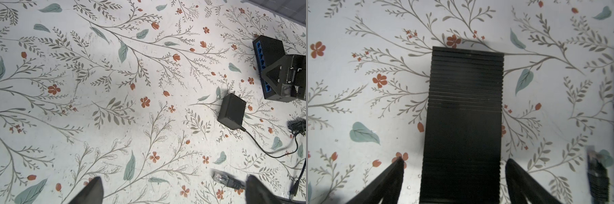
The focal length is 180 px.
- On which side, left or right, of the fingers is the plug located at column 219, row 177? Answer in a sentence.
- In the photo, the plug located at column 219, row 177 is found to the right of the gripper.
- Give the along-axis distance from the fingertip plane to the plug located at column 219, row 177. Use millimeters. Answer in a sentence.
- The remaining forward travel before the fingers are even with the plug located at column 219, row 177 is 123 mm.
